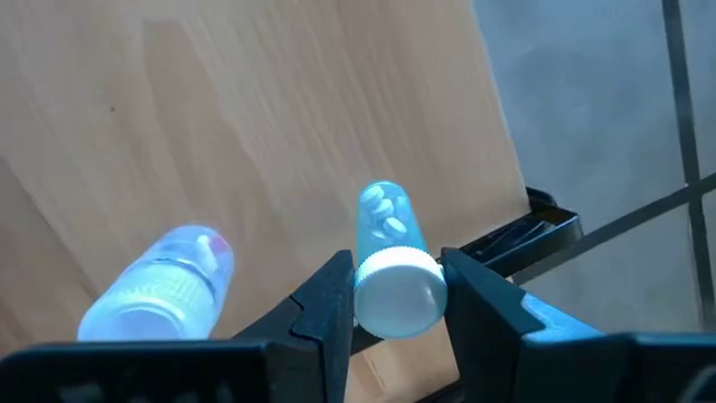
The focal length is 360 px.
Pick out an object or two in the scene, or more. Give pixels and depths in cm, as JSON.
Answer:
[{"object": "white cap", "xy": [401, 293], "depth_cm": 9.1}]

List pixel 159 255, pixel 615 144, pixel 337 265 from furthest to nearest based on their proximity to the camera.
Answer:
pixel 615 144, pixel 159 255, pixel 337 265

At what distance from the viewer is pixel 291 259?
0.544ft

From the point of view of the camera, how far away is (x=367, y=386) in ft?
1.205

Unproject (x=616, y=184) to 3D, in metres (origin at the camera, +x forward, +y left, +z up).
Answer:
(1.422, -0.996, 0.074)

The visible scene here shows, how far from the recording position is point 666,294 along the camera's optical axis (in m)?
1.607

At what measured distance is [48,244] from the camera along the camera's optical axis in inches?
10.78

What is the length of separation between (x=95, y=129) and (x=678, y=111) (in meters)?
1.873

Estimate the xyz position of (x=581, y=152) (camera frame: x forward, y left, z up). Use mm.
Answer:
(1357, -815, 188)

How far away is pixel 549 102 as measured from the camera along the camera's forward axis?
128.7 centimetres

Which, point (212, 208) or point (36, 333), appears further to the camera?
point (36, 333)

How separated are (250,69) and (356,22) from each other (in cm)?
4.7

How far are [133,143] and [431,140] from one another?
12.4cm

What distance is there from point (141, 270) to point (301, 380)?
8.4 cm

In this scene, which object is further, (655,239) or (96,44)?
(655,239)

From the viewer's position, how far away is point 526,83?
1.253 m

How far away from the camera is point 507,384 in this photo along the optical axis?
6.5cm

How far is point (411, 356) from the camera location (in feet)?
1.218
